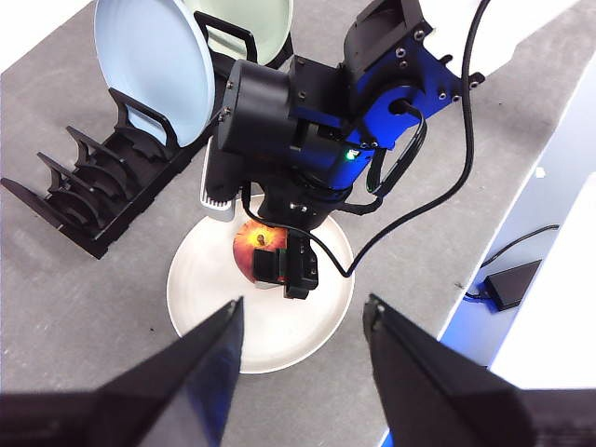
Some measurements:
required lateral move for the apple near [250, 246]: left
fingertips to the apple near [250, 246] along approach axis (cm): 24.3
